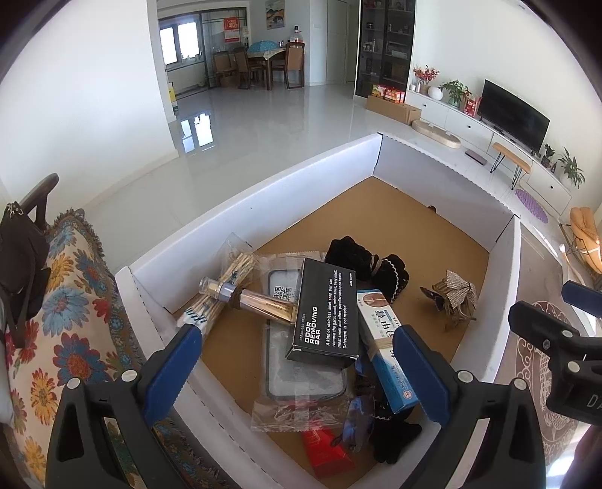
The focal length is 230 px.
**Question:** Point to a bagged phone case.
**Answer:** column 301, row 372

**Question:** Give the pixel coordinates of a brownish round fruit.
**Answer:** brownish round fruit not visible

**Question:** What distance is the white-walled box located at column 263, row 196 from the camera at (feet)? Round it.
**Answer:** about 1 foot

